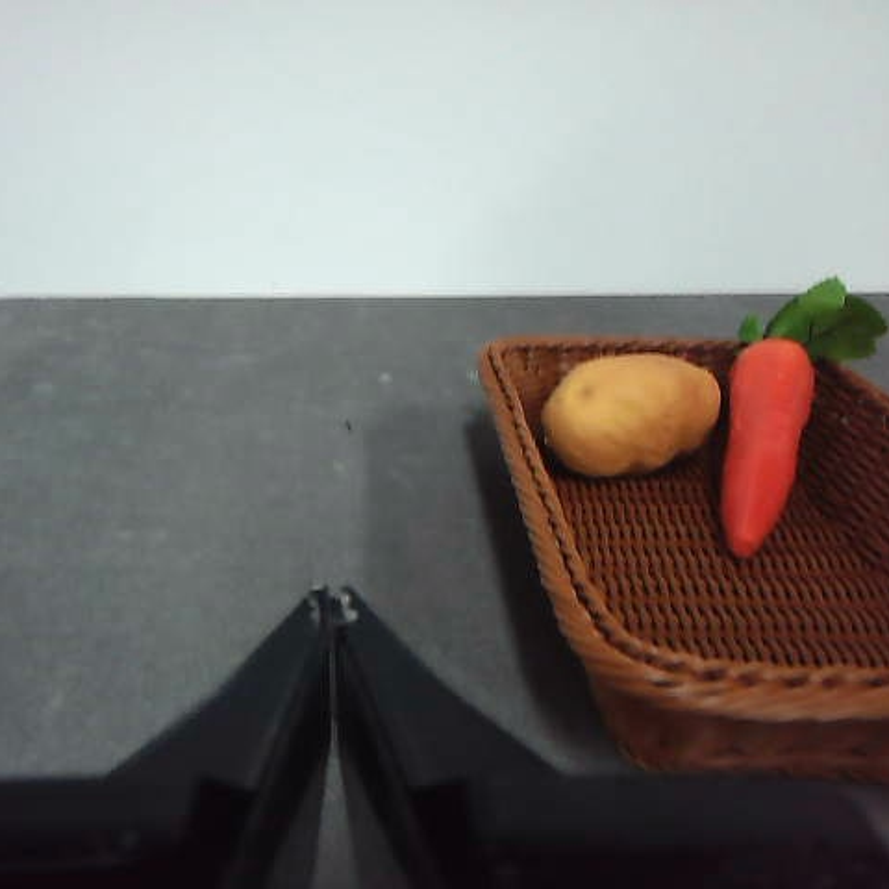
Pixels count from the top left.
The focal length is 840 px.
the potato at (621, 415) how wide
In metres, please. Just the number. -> 0.062
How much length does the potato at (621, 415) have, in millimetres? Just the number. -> 88
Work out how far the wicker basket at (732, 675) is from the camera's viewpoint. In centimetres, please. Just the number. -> 22.2
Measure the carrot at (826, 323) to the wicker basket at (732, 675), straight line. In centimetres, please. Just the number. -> 29.7
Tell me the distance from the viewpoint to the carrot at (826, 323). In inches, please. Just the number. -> 17.4
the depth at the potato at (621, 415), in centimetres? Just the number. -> 40.7
